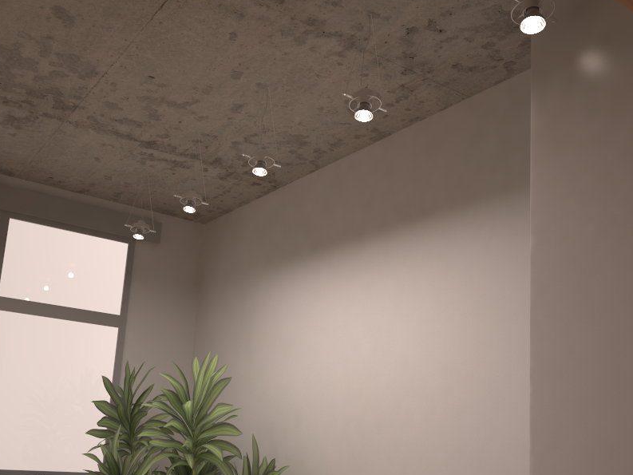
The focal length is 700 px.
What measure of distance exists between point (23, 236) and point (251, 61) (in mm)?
2660

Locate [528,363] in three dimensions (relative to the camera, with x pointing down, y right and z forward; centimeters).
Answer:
(54, 91, 303)

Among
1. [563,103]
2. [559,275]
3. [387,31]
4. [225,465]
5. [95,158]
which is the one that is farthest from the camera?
[95,158]

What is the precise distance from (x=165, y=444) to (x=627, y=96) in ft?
9.57

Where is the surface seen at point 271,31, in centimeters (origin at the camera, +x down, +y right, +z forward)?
(-91, -20, 323)

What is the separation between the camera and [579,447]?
6.42 ft

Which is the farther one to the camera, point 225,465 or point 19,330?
point 19,330

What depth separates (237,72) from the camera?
359cm

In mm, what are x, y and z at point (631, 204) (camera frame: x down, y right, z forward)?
(-88, 877, 2015)

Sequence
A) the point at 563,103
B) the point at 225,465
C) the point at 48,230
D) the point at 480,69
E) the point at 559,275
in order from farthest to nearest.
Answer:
the point at 48,230 > the point at 225,465 > the point at 480,69 > the point at 563,103 > the point at 559,275

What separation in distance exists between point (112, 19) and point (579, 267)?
227 centimetres

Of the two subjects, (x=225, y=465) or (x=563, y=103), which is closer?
(x=563, y=103)

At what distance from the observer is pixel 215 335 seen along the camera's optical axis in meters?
5.50

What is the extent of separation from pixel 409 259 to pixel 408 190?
0.40 meters

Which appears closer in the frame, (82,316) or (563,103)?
(563,103)

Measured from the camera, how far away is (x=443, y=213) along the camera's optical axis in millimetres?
3679

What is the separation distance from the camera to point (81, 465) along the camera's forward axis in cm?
507

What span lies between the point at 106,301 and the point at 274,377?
1639 millimetres

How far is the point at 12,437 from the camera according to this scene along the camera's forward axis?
484cm

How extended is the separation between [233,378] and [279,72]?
245 centimetres

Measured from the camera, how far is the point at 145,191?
17.7ft

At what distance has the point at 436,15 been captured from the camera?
3.06m

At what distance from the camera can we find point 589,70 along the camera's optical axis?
2.24 metres
